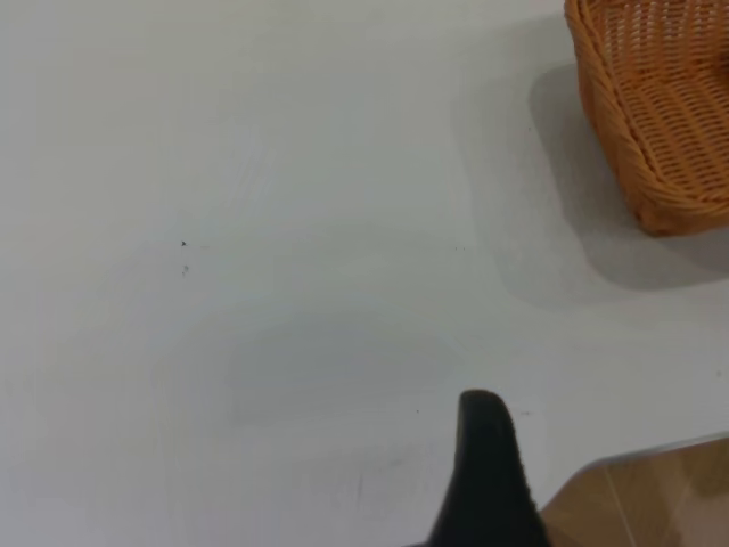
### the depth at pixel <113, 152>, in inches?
21.2 inches from the camera.

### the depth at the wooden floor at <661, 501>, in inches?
42.3 inches from the camera.

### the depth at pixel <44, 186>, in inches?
20.7 inches from the camera.

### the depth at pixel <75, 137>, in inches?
21.5 inches from the camera.

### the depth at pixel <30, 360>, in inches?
18.3 inches from the camera.

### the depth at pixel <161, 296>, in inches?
19.0 inches from the camera.

